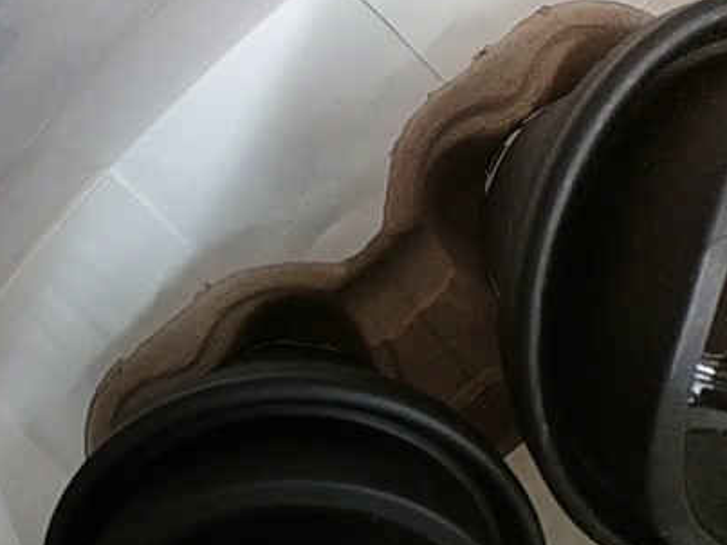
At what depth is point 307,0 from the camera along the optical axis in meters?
0.18

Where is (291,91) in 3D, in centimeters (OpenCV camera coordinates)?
(-2.2, -5.8, 18.8)

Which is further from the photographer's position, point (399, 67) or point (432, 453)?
point (399, 67)

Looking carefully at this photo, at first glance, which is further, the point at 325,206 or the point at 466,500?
the point at 325,206

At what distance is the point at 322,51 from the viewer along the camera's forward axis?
7.35 inches

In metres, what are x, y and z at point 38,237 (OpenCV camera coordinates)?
(-0.110, -0.014, 0.187)

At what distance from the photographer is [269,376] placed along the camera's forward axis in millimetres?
84

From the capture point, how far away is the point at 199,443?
0.08 m

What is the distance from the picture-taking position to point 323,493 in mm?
71

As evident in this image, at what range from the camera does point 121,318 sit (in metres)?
0.19

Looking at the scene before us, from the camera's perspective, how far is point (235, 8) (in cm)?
18.2

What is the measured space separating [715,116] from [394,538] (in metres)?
0.07

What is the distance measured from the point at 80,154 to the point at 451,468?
15.3cm

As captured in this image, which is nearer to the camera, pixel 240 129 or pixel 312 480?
pixel 312 480

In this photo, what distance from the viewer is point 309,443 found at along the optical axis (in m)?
0.08

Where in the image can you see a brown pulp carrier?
(410,277)

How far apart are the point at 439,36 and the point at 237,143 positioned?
7.4 cm
